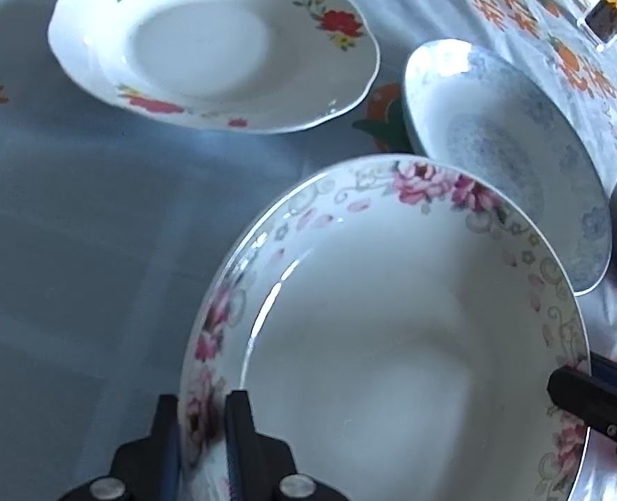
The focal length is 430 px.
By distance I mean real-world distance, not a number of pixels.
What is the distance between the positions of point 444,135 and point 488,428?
167 mm

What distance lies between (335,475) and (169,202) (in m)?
0.133

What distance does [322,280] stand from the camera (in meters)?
0.153

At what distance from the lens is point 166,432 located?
90mm

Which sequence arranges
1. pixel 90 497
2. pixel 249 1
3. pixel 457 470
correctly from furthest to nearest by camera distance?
pixel 249 1, pixel 457 470, pixel 90 497

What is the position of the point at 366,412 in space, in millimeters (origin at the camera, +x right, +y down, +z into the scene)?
(23, 58, 149)

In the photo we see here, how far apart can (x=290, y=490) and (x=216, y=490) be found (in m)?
0.044

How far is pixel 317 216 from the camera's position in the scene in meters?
0.146

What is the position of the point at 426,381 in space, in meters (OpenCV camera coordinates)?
(0.049, 0.050, 0.161)

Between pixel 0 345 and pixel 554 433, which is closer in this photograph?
pixel 0 345

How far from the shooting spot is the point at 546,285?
17.0 centimetres

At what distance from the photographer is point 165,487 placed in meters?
0.071

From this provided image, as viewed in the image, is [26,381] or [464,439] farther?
[464,439]

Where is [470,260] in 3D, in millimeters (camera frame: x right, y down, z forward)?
(70, 3, 175)

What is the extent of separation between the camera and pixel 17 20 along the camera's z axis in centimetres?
20.1

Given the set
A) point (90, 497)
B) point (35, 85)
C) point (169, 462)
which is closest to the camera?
point (90, 497)

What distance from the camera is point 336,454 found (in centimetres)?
14.0

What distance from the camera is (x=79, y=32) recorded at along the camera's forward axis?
0.181m

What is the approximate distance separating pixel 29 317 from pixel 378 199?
0.146 meters

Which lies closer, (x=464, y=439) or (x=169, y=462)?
(x=169, y=462)

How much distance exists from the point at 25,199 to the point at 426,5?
1.160ft

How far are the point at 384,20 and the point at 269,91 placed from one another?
147 millimetres

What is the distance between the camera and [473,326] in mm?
175
